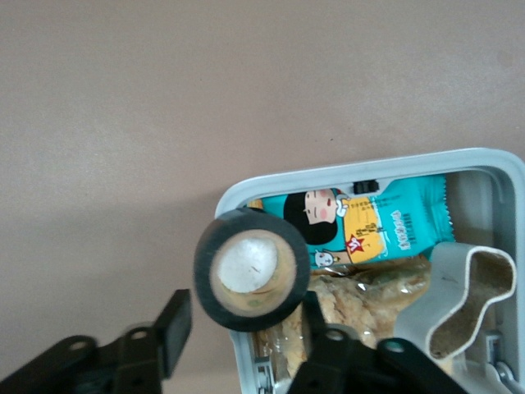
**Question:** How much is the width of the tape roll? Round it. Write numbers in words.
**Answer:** two inches

